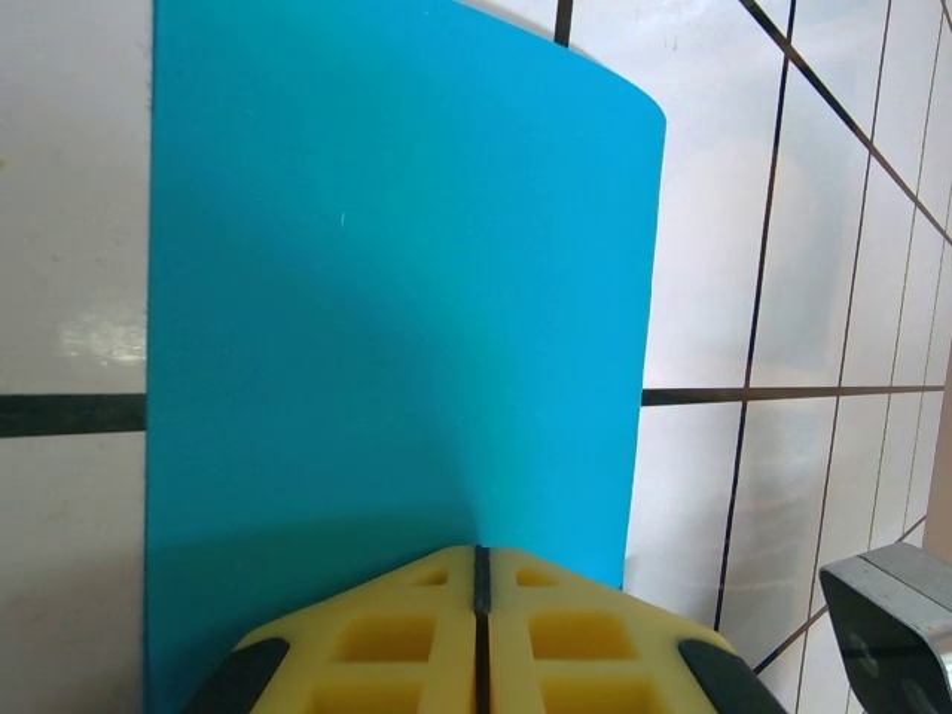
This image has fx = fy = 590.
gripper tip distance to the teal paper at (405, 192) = 6.0 cm
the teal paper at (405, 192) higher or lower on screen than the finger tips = higher
